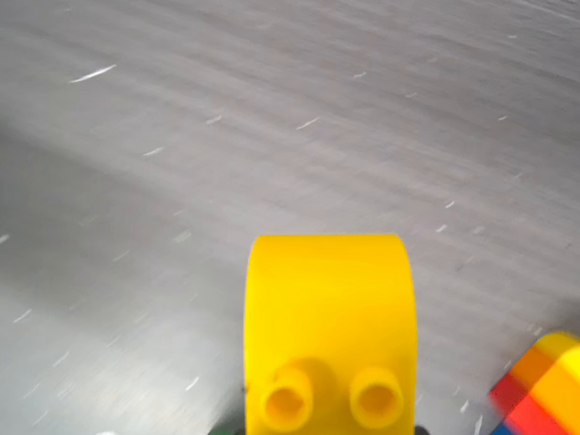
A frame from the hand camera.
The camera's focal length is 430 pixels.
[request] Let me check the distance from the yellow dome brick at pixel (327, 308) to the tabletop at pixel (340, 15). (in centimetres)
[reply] Around 22.4 cm.
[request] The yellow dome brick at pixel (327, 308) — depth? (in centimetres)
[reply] Around 8.2 cm.
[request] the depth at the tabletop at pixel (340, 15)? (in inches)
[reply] Around 10.3 in.
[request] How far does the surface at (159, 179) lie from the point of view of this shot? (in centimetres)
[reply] Around 27.9 cm.
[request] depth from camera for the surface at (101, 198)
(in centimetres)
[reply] Around 28.5 cm.
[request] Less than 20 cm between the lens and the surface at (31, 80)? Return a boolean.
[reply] False
